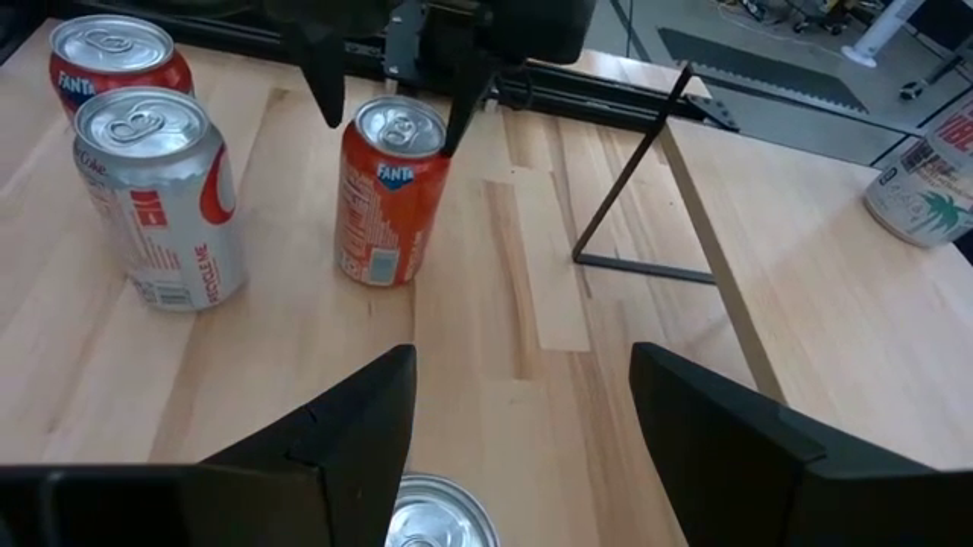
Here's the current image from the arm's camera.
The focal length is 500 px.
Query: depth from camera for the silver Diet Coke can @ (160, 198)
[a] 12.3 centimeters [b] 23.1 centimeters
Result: b
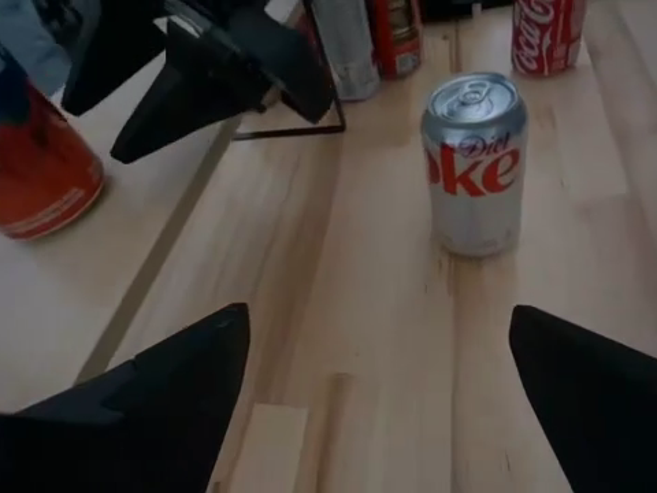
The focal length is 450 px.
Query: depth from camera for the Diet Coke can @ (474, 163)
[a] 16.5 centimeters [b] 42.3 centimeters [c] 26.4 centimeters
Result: c
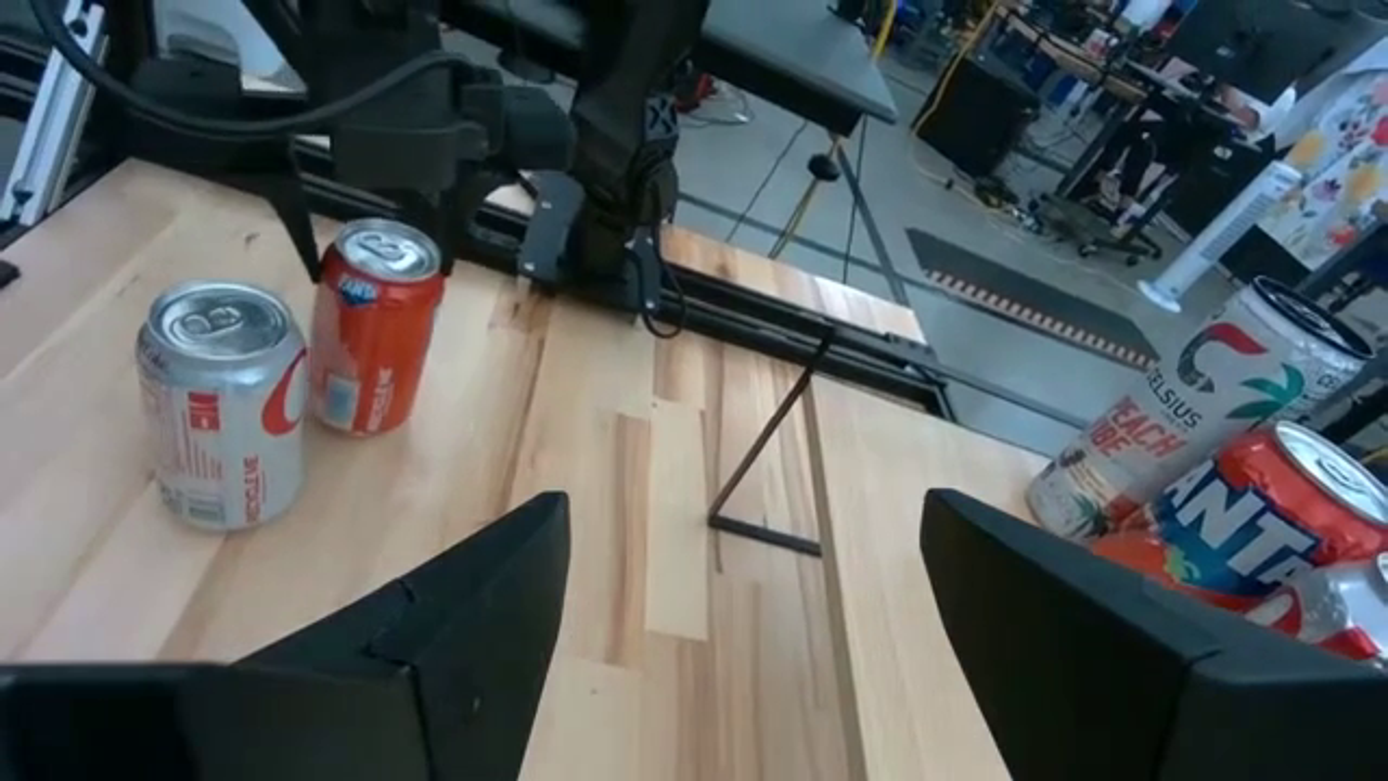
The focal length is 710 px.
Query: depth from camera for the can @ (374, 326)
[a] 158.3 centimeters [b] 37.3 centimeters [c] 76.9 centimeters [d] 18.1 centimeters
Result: b
